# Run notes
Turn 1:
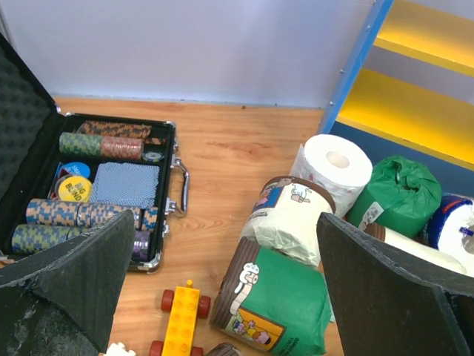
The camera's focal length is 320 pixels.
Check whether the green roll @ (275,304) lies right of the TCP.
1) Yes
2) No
1)
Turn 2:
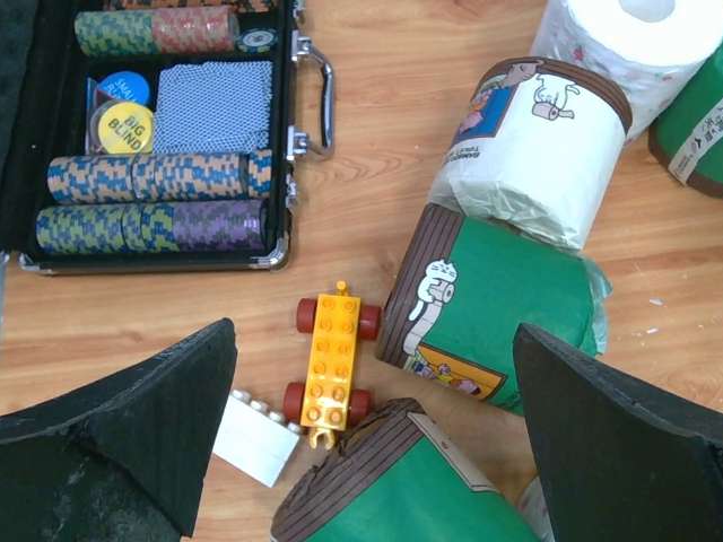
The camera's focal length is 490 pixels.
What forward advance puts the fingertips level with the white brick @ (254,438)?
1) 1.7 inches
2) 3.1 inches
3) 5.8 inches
1)
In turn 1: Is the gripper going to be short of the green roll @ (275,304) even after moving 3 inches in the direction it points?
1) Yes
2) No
2)
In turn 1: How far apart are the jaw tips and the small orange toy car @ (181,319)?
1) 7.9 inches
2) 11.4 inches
2)
